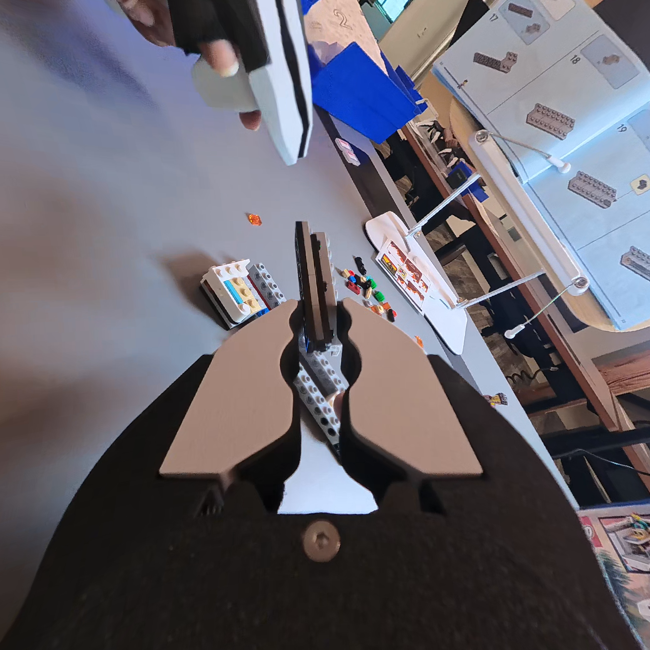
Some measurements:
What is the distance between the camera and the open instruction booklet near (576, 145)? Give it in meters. 0.321m
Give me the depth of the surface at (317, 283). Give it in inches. 5.6in
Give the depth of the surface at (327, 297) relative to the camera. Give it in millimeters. 141mm
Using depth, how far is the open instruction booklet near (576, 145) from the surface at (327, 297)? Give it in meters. 0.358m
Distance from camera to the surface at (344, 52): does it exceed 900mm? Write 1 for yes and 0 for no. 0
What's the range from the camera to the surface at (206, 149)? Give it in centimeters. 25.7cm
